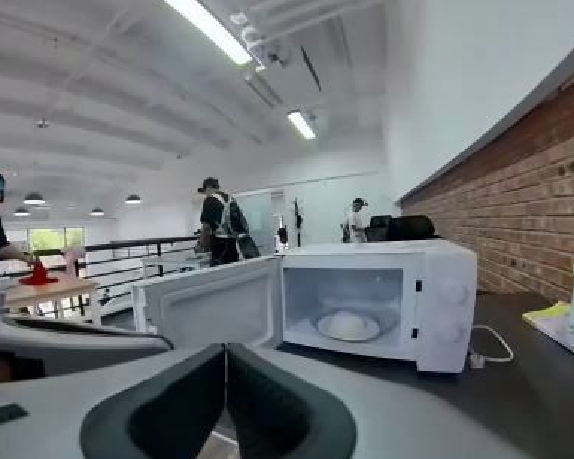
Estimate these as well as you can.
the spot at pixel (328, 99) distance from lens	354 centimeters.
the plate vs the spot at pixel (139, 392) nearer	The spot at pixel (139, 392).
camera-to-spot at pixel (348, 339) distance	51 centimeters.
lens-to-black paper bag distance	Not in this picture.
